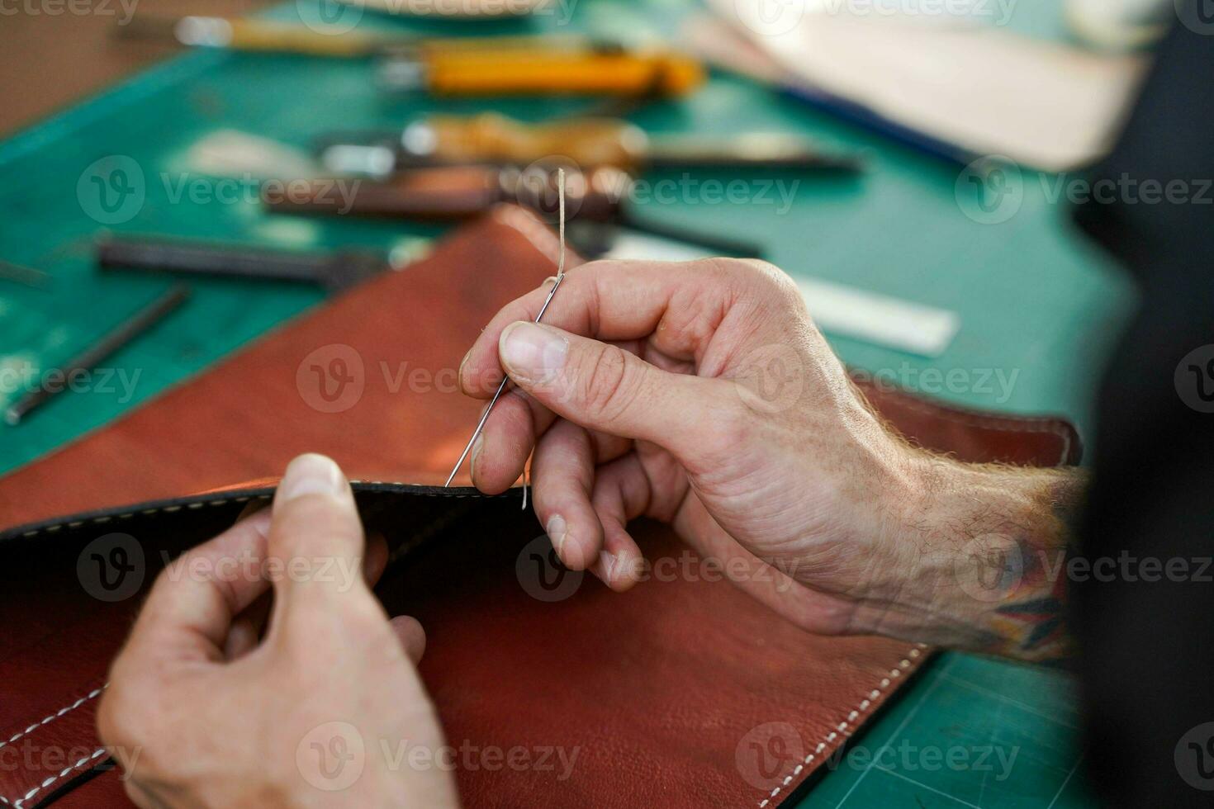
Give me the difference in range between the wooden tool handle @ (560, 74) and the point at (377, 655), the first being farther. I need it in centimetres. No need to be exact. Answer in JSON.
=> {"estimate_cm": 33}
Give me the difference in range between the point at (881, 504) and the point at (1100, 571), the first being farther. I need it in centimetres. No need to be exact. Answer in JSON.
=> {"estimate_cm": 7}
Give me the difference in range between the yellow handled tool @ (566, 146) and the point at (1127, 560), the first being farther. I need it in centimetres. No need to be exact. Answer in JSON.
=> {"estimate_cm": 28}
how far away is the point at (1127, 560) from the point at (377, 655)
I need it in centimetres. No need to be exact. Answer in JSON.
=> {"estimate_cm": 14}
Work out how far the wooden tool handle @ (560, 74) is from the yellow handled tool @ (566, 146). I need it in centimetres. No need to be exact. Answer in JSON.
=> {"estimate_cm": 7}
